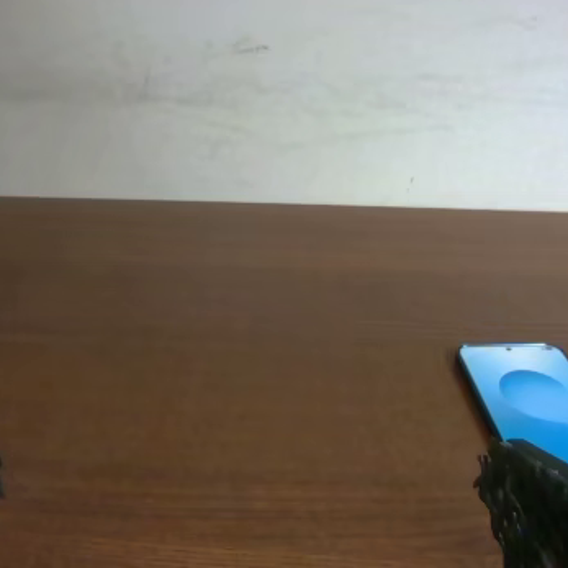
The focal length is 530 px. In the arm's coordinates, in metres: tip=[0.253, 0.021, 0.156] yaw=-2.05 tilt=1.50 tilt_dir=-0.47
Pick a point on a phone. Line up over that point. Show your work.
Phone: pixel (545, 410)
Going straight down, the gripper lands: below the image
Gap right in the image ~ 0.182 m
Gap up in the image ~ 0.179 m
Image right, in the arm's axes = (cos(yaw), sin(yaw)) = (cos(-2.05), sin(-2.05)) = (-0.461, -0.887)
Image up, in the arm's axes = (-sin(yaw), cos(yaw)) = (0.887, -0.461)
Move = gap right * image right + gap up * image up = 0.182 * (-0.461, -0.887) + 0.179 * (0.887, -0.461) = (0.075, -0.244) m
New position = tip + move = (0.253, 0.021) + (0.075, -0.244) = (0.328, -0.223) m
Length of the move = sqrt(0.075**2 + (-0.244)**2) = 0.255 m
Lined up to begin with (within 0.02 m)? 0.255 >= 0.02, so no
